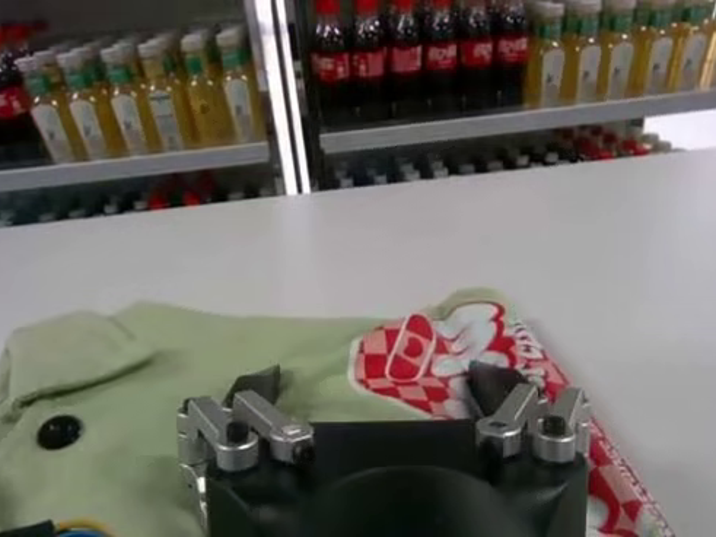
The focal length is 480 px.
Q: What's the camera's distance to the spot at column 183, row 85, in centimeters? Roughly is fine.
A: Approx. 96 centimeters
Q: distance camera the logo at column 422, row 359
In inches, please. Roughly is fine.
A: Approx. 9 inches
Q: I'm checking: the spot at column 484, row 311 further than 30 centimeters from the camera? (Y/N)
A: N
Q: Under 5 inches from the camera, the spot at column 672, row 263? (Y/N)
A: N
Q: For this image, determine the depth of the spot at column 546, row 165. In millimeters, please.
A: Approx. 1130 millimeters
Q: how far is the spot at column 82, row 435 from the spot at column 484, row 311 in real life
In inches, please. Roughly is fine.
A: Approx. 8 inches
